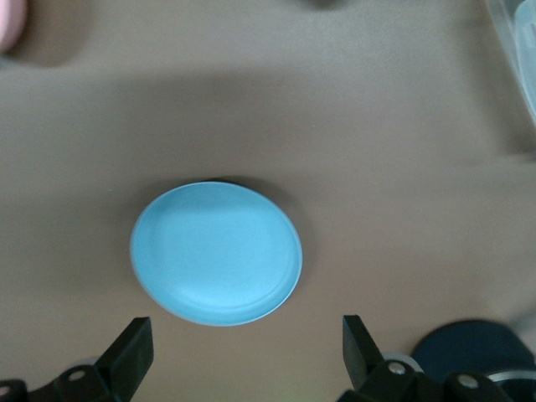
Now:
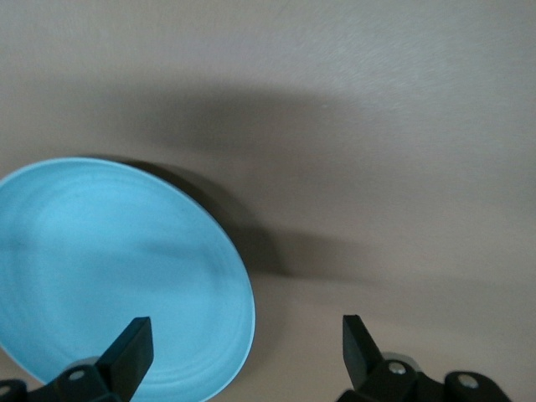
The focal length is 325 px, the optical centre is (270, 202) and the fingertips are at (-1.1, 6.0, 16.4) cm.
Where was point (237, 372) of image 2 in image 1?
[295, 283]
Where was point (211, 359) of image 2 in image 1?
[282, 276]
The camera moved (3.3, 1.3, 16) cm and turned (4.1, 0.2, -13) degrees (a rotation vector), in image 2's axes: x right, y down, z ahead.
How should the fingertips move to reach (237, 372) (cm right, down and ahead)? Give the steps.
In image 1: (295, 283)
Lens distortion: small
Without the rotation = (295, 283) rotated by (-4.1, -0.2, 13) degrees = (272, 312)
Shift in y = 312 - 372 = -60 px
Pixels from centre = 312 - 202 = 110 px
Depth = (focal length * move down - pixels from centre * move ahead) / shift = (325 * 1.3 - 110 * 16) / (-60) = (422.5 - 1760) / (-60) = -1337.5 / (-60) = 22.3 cm
Right of the camera = (x - centre x) * depth / focal length = (237 - 270) * 22.3 / 325 = -2.3 cm
Down from the camera = (y - centre y) * depth / focal length = (372 - 202) * 22.3 / 325 = 11.7 cm
Offset = (right, down, depth) - fingertips = (-2.3, 11.7, 22.3) - (-1.1, 6.0, 16.4) = (-1.2, 5.7, 5.9) cm
Is that point where the fingertips would close? no
